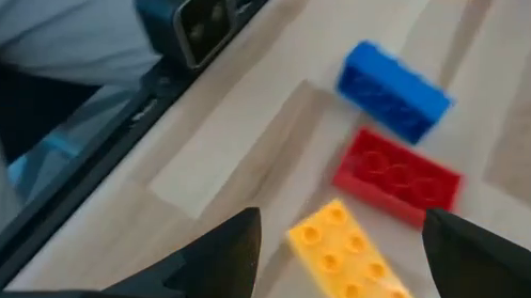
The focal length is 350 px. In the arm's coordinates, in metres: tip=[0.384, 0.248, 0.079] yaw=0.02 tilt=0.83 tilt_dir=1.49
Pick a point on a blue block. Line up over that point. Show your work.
Blue block: pixel (394, 75)
Spot straight below the gripper: (321, 258)
Offset right in the picture ≈ 0.040 m
Offset up in the picture ≈ 0.097 m
Picture right, in the arm's axes = (cos(yaw), sin(yaw)) = (cos(0.02), sin(0.02)) = (1.000, 0.020)
Picture up, in the arm's axes = (-sin(yaw), cos(yaw)) = (-0.020, 1.000)
Move = offset right × picture right + offset up × picture up = 0.040 × (1.000, 0.020) + 0.097 × (-0.020, 1.000) = (0.038, 0.098) m
New position = tip + move = (0.384, 0.248) + (0.038, 0.098) = (0.422, 0.346) m
Length of the move = √(0.038² + 0.098²) = 0.105 m
Lined up before the move (within 0.02 m)? 0.105 ≥ 0.02, so no
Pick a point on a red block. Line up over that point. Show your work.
Red block: pixel (399, 176)
Spot straight below the gripper: (321, 258)
Offset right in the picture ≈ 0.042 m
Offset up in the picture ≈ 0.042 m
Picture right, in the arm's axes = (cos(yaw), sin(yaw)) = (cos(0.02), sin(0.02)) = (1.000, 0.020)
Picture up, in the arm's axes = (-sin(yaw), cos(yaw)) = (-0.020, 1.000)
Move = offset right × picture right + offset up × picture up = 0.042 × (1.000, 0.020) + 0.042 × (-0.020, 1.000) = (0.041, 0.043) m
New position = tip + move = (0.384, 0.248) + (0.041, 0.043) = (0.425, 0.291) m
Length of the move = √(0.041² + 0.043²) = 0.059 m
Lined up before the move (within 0.02 m)? 0.059 ≥ 0.02, so no
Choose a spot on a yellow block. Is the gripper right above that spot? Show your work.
Yellow block: pixel (352, 271)
Spot straight below the gripper: (321, 258)
Offset right in the picture ≈ 0.015 m
Offset up in the picture ≈ -0.006 m
Picture right, in the arm's axes = (cos(yaw), sin(yaw)) = (cos(0.02), sin(0.02)) = (1.000, 0.020)
Picture up, in the arm's axes = (-sin(yaw), cos(yaw)) = (-0.020, 1.000)
Move = offset right × picture right + offset up × picture up = 0.015 × (1.000, 0.020) + (-0.006) × (-0.020, 1.000) = (0.015, -0.006) m
New position = tip + move = (0.384, 0.248) + (0.015, -0.006) = (0.399, 0.242) m
Length of the move = √(0.015² + (-0.006)²) = 0.016 m
Lined up (within 0.02 m)? 0.016 < 0.02, so yes
